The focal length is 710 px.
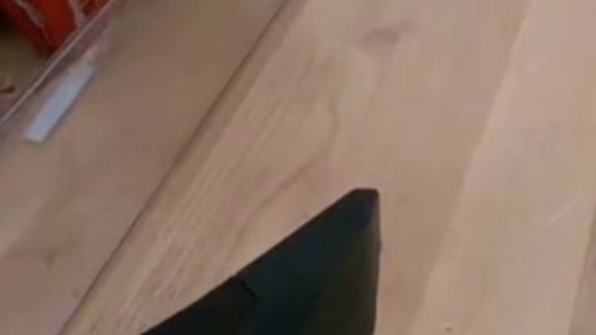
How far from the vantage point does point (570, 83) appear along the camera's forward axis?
0.262m

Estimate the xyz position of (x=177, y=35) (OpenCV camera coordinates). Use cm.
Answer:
(-5.0, -5.7, 31.2)

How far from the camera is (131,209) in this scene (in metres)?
0.264

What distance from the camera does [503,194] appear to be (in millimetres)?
240

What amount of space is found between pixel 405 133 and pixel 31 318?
13.7 cm

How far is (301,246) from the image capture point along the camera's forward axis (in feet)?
0.283

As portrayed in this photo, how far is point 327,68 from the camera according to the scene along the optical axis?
0.288 m

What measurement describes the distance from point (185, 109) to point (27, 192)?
0.062 meters

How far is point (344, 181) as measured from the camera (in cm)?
25.5

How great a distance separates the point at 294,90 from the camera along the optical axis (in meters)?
0.284

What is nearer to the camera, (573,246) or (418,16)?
(573,246)

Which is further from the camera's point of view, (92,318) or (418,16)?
(418,16)

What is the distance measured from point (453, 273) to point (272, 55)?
0.123 meters

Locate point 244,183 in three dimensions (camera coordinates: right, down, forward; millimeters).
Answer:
(-18, 5, 263)

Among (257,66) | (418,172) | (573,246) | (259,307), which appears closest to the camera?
(259,307)

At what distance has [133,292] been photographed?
0.246 m

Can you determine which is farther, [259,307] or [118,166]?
[118,166]

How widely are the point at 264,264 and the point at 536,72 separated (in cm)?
21.5

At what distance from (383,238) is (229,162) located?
0.218 ft

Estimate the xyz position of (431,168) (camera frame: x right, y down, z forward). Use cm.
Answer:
(4.8, 0.0, 25.2)

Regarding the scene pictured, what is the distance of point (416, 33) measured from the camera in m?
0.291

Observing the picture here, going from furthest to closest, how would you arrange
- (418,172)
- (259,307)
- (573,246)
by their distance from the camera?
(418,172) → (573,246) → (259,307)
